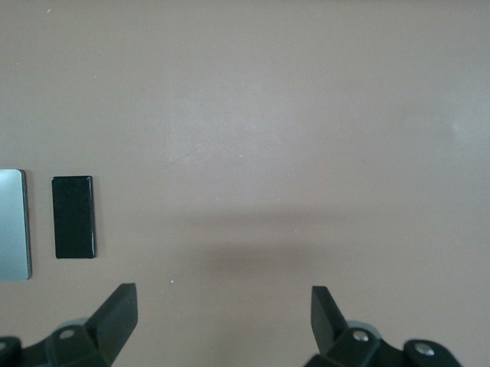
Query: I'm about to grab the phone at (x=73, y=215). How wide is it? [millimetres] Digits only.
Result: 77
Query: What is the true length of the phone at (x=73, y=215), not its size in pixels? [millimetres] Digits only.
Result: 155
